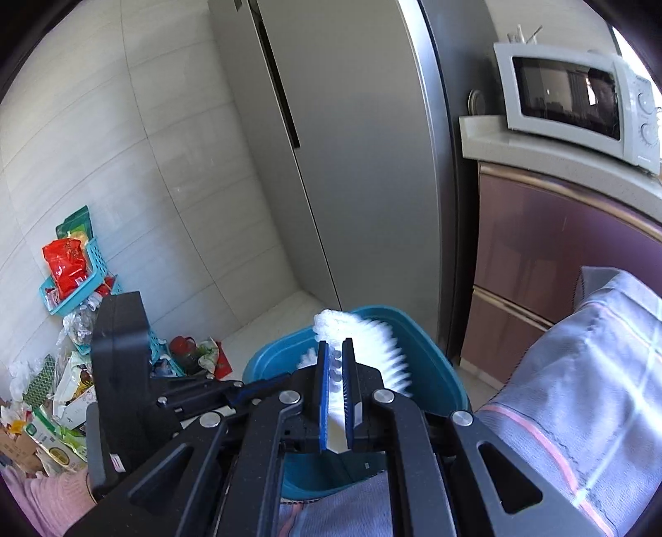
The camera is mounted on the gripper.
the spot at (x=249, y=371) distance from viewpoint (cm): 25.6
depth of the spot at (x=222, y=185) (cm): 102.7
the spot at (x=134, y=366) vs the spot at (x=118, y=260) nearer camera: spot at (x=134, y=366)
depth at the spot at (x=291, y=94) (cm): 57.0
the spot at (x=125, y=186) range from camera (cm): 75.3
distance the spot at (x=291, y=94) to the spot at (x=125, y=186) (cm): 79.7
spatial distance the spot at (x=222, y=185) to the spot at (x=249, y=371) (cm): 103.9
depth to the spot at (x=177, y=317) (cm): 112.5
